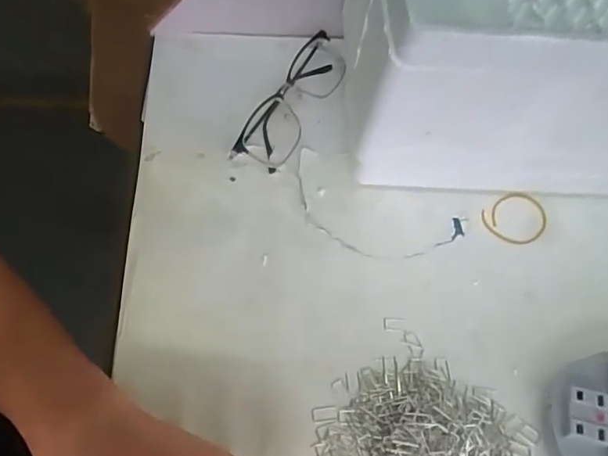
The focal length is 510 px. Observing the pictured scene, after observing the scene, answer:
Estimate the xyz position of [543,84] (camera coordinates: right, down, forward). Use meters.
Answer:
(0.132, -0.079, 0.302)

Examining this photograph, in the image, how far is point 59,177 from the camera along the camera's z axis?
1479mm

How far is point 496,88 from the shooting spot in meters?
0.301

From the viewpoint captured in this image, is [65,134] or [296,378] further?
[65,134]

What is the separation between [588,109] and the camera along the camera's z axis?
0.325 m

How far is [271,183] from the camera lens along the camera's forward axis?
1.295 feet

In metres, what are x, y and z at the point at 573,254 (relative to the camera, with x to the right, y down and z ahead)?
(0.198, 0.020, 0.395)

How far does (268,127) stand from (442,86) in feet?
0.526

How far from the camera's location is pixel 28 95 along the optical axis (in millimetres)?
1449

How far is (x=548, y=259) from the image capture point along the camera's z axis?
39.3cm

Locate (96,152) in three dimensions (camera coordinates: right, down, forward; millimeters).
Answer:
(-592, -216, 1425)

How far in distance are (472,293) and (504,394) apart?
71 millimetres

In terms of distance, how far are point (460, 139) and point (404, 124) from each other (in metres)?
0.043

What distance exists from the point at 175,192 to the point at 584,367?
0.975 ft

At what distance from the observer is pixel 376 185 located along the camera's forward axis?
397 millimetres

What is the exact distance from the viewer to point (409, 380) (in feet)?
1.085

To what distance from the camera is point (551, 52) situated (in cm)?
27.7

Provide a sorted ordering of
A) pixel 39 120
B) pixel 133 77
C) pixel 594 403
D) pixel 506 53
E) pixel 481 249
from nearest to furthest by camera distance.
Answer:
pixel 506 53 < pixel 594 403 < pixel 481 249 < pixel 133 77 < pixel 39 120

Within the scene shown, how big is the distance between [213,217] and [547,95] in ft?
0.738

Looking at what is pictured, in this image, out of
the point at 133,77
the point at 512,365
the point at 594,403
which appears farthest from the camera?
the point at 133,77

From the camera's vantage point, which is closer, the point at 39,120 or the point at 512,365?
the point at 512,365

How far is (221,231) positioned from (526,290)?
22.2 cm

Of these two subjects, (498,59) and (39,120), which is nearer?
(498,59)
